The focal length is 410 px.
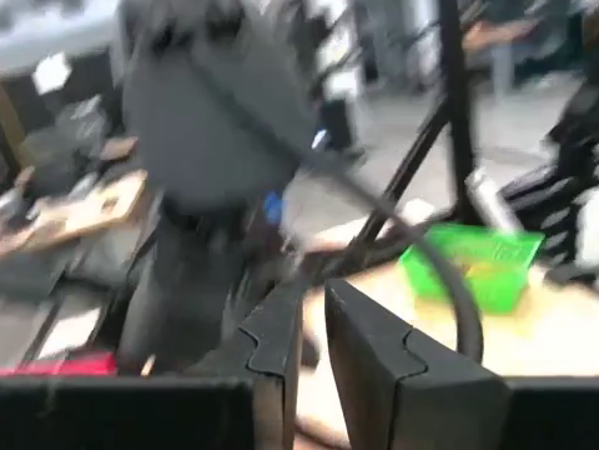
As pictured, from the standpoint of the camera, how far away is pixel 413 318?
21.28 inches

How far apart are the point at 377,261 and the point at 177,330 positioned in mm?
538

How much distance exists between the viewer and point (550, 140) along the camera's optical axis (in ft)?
2.488

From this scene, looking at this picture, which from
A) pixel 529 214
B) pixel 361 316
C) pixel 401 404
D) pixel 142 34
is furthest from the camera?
pixel 529 214

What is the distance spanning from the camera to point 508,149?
3.325 metres

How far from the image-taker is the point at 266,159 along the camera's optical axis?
15.0cm

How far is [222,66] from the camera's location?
139mm

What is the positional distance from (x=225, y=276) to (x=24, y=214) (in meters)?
1.982

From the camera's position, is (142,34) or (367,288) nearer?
(142,34)

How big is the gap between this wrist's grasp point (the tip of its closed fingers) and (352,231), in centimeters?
69.3

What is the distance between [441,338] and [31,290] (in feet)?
1.456

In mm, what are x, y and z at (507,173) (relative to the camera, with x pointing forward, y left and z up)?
(2965, -1483, 371)

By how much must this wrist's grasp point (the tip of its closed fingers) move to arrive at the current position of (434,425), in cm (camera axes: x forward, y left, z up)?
(-6.0, -1.2, -0.4)

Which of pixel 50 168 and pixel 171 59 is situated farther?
pixel 50 168

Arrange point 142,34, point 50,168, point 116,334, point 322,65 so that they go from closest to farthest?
point 142,34, point 116,334, point 50,168, point 322,65

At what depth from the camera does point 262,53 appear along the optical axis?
14.6cm

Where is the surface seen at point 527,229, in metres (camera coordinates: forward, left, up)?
(0.718, -0.393, -0.008)

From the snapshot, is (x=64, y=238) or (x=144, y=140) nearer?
(x=144, y=140)

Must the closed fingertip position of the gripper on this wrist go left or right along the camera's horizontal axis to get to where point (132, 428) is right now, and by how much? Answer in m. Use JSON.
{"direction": "left", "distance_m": 0.019}

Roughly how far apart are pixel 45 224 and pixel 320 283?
1.561m

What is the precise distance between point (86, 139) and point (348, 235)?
206.8 cm

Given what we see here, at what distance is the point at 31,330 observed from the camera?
2408 millimetres

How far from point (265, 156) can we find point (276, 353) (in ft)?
0.317

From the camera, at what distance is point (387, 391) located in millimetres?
64

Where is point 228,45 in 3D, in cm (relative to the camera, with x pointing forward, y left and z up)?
(14.2, 2.5, 6.3)

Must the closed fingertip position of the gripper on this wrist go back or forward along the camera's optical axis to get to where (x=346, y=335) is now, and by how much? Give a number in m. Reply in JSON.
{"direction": "back", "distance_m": 0.026}

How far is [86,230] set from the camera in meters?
1.554
